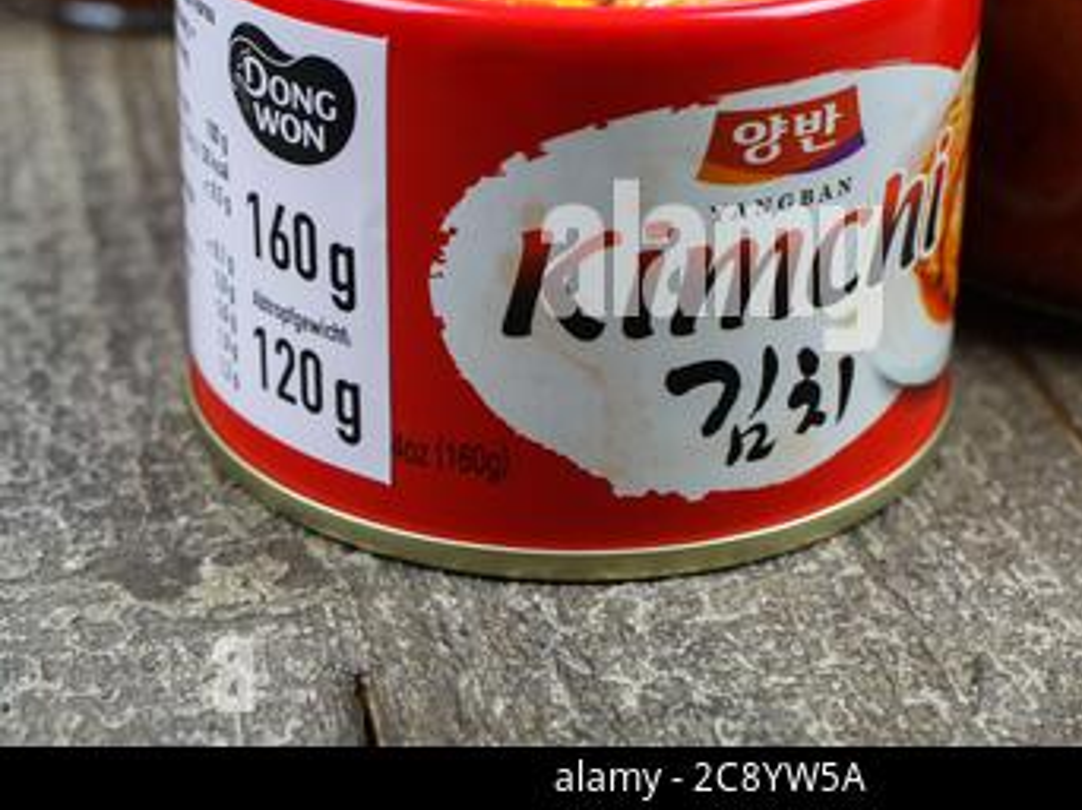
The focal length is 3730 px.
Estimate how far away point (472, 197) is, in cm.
37.1
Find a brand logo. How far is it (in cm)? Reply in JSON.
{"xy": [783, 140], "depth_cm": 37.2}
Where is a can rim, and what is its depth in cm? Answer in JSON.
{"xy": [571, 561], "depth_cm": 38.6}
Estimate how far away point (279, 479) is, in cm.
39.6
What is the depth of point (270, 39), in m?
0.375
